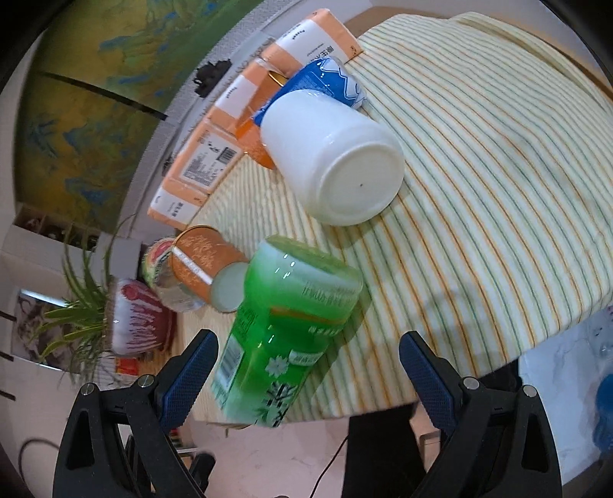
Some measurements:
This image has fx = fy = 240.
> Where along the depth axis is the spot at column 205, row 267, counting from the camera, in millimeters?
191 mm
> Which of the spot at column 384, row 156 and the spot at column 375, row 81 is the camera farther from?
the spot at column 375, row 81
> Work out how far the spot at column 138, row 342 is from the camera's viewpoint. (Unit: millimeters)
346 mm
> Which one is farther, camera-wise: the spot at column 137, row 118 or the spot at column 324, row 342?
the spot at column 137, row 118
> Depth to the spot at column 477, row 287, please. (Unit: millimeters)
104 mm
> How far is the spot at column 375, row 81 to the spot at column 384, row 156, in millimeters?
159 mm
